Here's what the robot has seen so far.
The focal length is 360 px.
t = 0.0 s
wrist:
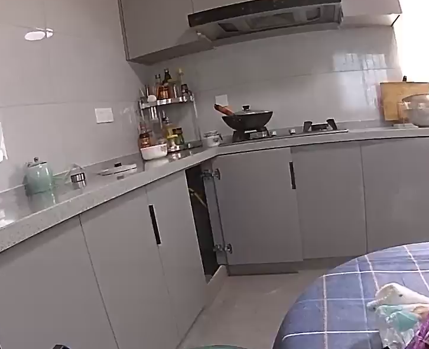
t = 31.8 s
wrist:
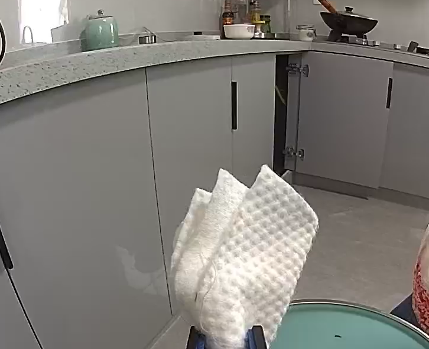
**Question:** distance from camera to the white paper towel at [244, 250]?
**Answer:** 0.12 meters

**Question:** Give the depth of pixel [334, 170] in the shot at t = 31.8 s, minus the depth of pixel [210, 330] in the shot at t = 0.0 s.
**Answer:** 0.28 meters

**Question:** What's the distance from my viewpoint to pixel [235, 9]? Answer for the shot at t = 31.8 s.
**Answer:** 2.07 meters

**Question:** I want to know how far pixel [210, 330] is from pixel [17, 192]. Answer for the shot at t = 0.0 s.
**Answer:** 1.07 meters

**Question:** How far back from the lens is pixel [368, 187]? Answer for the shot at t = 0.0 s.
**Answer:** 1.87 meters

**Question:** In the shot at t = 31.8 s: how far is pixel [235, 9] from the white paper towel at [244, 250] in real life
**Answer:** 2.21 meters

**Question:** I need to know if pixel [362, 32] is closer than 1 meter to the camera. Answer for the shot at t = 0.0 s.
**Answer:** nope

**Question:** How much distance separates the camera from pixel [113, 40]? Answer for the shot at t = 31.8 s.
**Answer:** 1.20 meters

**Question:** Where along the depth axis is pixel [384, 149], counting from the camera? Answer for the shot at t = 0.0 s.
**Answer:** 1.82 meters

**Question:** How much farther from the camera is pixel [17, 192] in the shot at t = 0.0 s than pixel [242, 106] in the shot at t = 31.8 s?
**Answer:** 0.22 meters

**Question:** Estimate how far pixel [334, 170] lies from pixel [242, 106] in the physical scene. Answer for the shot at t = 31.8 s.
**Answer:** 0.90 meters

